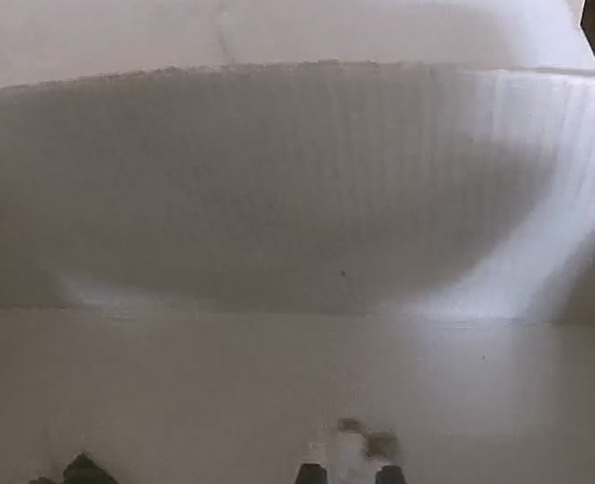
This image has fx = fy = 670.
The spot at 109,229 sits 20.8cm from the camera.
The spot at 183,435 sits 21.7cm from the camera.
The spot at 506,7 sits 32.9cm from the camera.
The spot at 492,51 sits 31.0cm from the camera.
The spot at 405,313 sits 22.9cm from the camera.
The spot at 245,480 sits 20.6cm from the camera.
